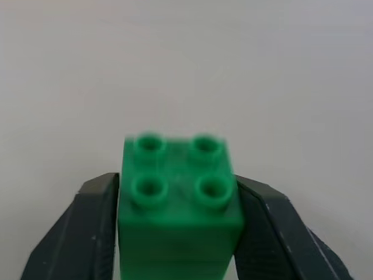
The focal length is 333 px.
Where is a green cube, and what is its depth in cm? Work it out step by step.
Position in the image: (176, 212)
Opposite edges: (118, 210), (242, 214)
Apparent size = √((242 - 118)² + (214 - 210)²) = 124 px
True size ≈ 3.1 cm
Depth = focal length · true size / apparent size = 333 · 3.1 / 124 = 8.3 cm
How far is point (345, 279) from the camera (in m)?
0.062
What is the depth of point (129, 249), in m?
0.089
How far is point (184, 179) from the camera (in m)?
0.089
